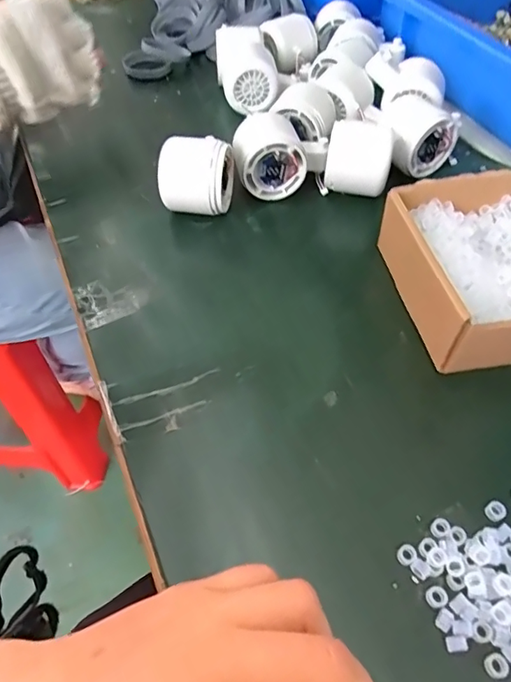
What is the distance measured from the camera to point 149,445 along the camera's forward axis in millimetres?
284

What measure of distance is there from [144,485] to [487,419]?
0.210 meters

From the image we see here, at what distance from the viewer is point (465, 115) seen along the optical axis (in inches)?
19.32

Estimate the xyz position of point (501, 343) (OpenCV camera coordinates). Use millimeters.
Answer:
(152, 1, 300)

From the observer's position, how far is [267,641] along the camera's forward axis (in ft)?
0.536

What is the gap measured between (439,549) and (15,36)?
1.651 feet

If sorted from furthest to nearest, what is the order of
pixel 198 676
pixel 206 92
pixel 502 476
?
pixel 206 92 > pixel 502 476 > pixel 198 676

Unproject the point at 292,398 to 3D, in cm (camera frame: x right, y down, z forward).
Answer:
(2.3, 3.6, 30.6)

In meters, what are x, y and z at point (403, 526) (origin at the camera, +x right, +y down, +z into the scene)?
(0.079, 0.099, 0.260)

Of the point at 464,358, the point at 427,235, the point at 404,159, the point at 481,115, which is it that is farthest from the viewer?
the point at 481,115

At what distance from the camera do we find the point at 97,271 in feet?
1.236

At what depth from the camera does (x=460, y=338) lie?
28.9 centimetres

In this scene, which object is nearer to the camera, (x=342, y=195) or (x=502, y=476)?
(x=502, y=476)

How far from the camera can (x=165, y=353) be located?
14.03 inches

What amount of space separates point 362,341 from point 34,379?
772 mm

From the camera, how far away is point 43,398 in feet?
3.144

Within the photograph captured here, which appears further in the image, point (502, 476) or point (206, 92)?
point (206, 92)

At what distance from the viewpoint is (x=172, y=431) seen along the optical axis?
291 millimetres

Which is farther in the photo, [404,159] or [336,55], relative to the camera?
[336,55]

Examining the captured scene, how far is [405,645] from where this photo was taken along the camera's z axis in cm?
22.6

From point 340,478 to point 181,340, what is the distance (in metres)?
0.158

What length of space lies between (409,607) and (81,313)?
27.7 cm

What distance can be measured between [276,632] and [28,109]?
1.500 feet
